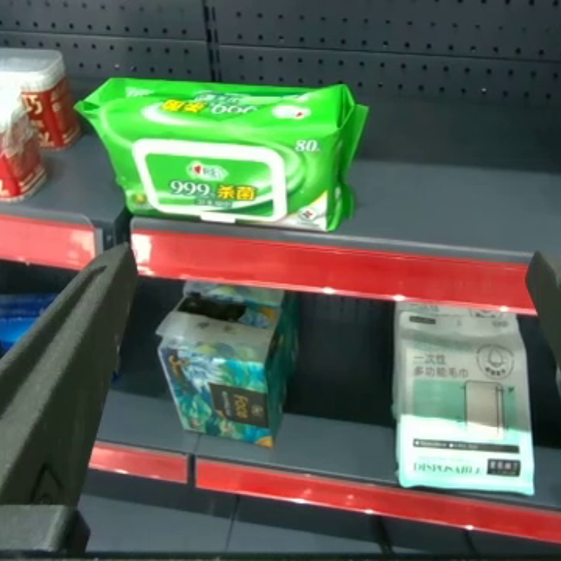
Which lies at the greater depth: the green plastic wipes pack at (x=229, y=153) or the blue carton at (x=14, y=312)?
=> Farther: the blue carton
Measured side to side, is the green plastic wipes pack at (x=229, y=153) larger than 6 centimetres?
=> yes
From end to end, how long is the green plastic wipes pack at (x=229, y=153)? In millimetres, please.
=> It comes to about 179 millimetres.
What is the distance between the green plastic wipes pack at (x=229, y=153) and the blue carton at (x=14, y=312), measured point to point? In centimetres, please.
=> About 48.5 centimetres, straight-line.
